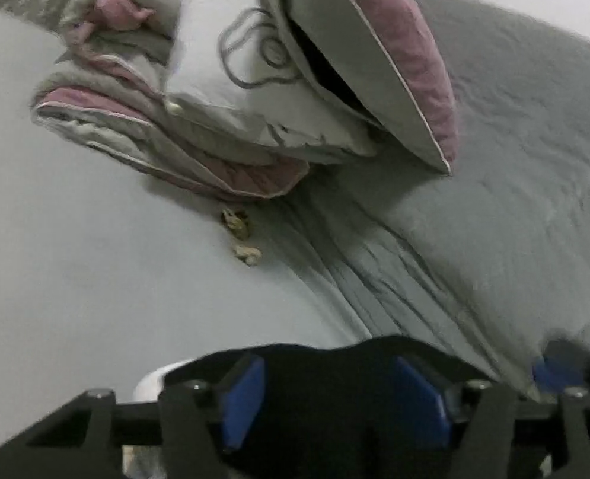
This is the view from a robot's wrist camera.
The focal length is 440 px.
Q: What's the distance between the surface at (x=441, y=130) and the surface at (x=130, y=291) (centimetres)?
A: About 47.8 centimetres.
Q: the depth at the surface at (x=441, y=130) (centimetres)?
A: About 61.4 centimetres.
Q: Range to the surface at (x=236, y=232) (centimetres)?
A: About 66.4 centimetres.
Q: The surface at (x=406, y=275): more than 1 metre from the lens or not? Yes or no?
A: No.
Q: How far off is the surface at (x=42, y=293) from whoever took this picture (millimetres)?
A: About 316 millimetres.
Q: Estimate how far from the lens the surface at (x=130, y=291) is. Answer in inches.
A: About 15.7 inches.
